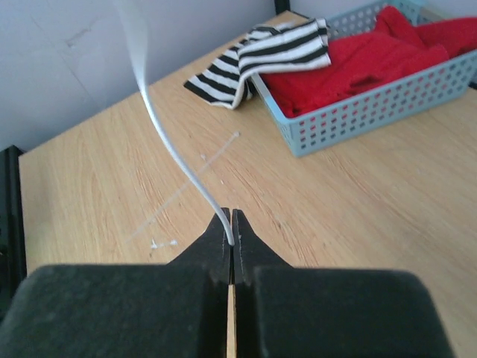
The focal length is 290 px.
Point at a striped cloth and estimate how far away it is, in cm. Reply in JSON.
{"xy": [282, 48], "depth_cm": 47.2}
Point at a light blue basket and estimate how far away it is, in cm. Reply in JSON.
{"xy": [310, 132], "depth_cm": 39.0}
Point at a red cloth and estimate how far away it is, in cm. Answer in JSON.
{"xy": [370, 60], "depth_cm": 43.6}
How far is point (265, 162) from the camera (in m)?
0.44
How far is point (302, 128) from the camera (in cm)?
37.8
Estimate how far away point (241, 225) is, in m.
0.12
